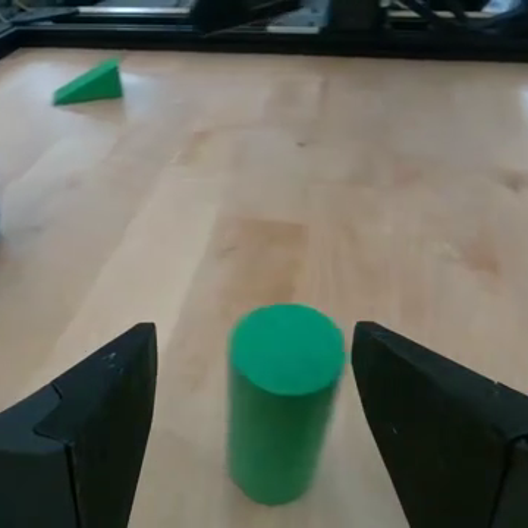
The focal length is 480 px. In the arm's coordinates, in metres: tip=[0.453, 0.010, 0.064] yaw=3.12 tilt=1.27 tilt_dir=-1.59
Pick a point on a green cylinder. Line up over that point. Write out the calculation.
Green cylinder: pixel (286, 339)
Spot straight below the gripper: (250, 378)
Gap right in the picture ≈ 0.009 m
Gap up in the picture ≈ 0.008 m
Picture right, in the arm's axes = (cos(yaw), sin(yaw)) = (cos(3.12), sin(3.12)) = (-1.000, 0.022)
Picture up, in the arm's axes = (-sin(yaw), cos(yaw)) = (-0.022, -1.000)
Move = gap right * picture right + gap up * picture up = 0.009 * (-1.000, 0.022) + 0.008 * (-0.022, -1.000) = (-0.009, -0.008) m
Goal = tip + move = (0.453, 0.010) + (-0.009, -0.008) = (0.444, 0.002) m
Length of the move = sqrt((-0.009)^2 + (-0.008)^2) = 0.012 m
Lined up to begin with (within 0.02 m)? 0.012 < 0.02, so yes
